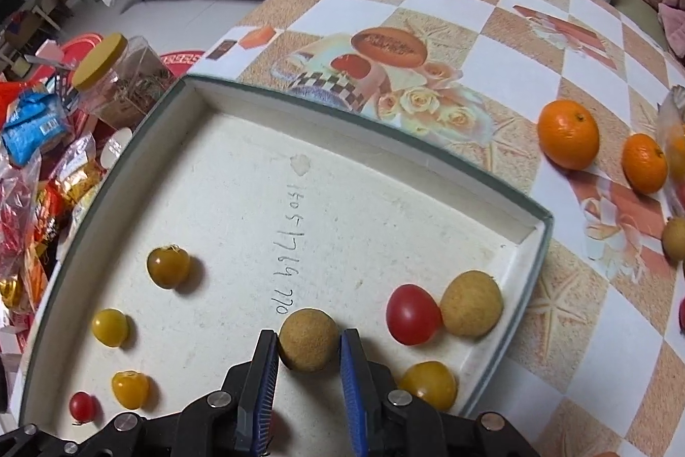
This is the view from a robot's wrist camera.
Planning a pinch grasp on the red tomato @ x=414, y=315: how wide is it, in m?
0.021 m.
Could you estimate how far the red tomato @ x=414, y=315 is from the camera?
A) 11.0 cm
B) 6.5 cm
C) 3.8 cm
A
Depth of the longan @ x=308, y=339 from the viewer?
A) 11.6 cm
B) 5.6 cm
A
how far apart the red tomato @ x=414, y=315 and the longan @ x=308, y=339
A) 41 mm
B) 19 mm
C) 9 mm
A
